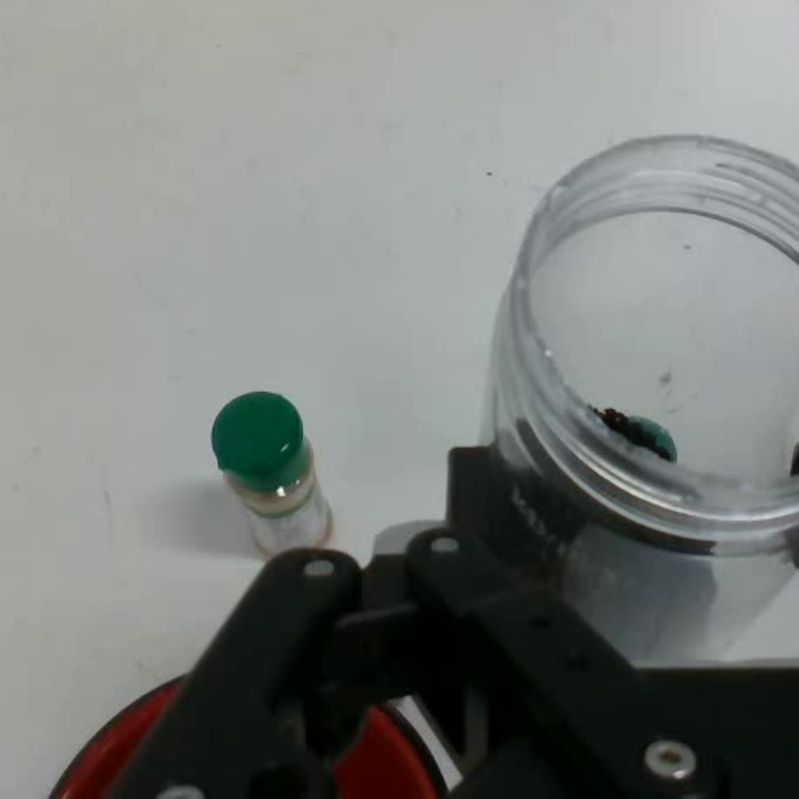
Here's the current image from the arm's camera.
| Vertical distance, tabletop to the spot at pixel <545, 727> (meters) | 0.36 |
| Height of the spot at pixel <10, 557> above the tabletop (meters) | 0.00 |
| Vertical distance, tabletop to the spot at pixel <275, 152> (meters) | 0.00 |
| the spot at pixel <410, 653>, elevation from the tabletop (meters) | 0.33 |
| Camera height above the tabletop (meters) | 0.47 |
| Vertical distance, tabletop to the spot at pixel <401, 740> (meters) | 0.06 |
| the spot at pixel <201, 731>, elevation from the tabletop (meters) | 0.36 |
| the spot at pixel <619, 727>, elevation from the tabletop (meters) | 0.37 |
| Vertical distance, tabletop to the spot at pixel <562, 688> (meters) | 0.36 |
